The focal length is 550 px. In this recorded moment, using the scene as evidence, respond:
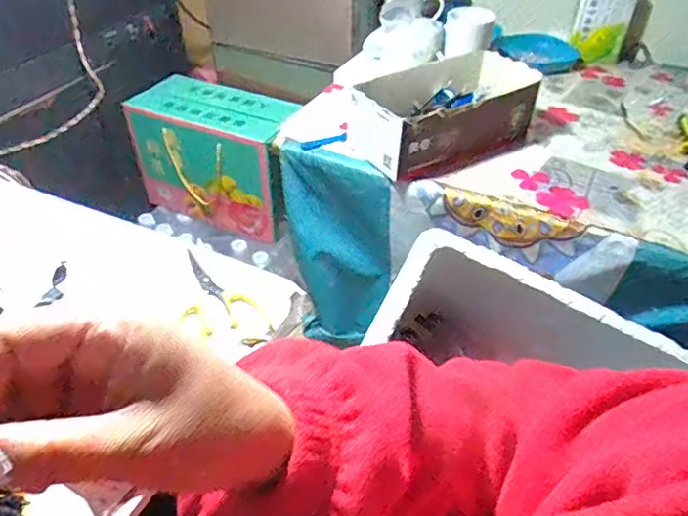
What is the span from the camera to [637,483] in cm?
23.6

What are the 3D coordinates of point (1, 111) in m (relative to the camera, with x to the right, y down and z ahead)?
(-0.541, -0.231, 0.873)

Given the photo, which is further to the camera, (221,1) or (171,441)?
(221,1)

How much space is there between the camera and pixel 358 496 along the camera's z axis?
0.24 meters

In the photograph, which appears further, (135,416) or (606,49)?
(606,49)

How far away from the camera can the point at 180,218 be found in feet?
3.87

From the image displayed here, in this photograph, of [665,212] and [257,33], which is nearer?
[665,212]

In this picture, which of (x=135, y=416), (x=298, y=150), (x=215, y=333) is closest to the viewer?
(x=135, y=416)

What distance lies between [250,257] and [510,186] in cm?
58.7

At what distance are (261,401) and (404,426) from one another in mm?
71

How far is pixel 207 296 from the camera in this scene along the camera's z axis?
612mm

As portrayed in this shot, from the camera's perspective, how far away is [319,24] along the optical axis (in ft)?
3.22

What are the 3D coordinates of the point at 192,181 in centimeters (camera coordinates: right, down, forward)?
(-30.3, -15.3, 110.0)

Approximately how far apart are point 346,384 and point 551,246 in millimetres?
536

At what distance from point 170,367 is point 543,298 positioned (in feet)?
1.84

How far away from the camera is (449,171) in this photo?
0.79 m

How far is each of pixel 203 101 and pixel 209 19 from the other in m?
0.16

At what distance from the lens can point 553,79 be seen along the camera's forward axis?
3.240ft

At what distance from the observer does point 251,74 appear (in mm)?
1072

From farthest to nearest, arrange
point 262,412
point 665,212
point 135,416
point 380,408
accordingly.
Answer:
point 665,212 > point 380,408 > point 262,412 > point 135,416

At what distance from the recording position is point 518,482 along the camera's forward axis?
0.31 metres

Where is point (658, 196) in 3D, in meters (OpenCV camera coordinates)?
(0.424, -0.082, 0.745)

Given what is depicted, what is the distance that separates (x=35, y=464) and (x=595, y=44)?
3.535ft
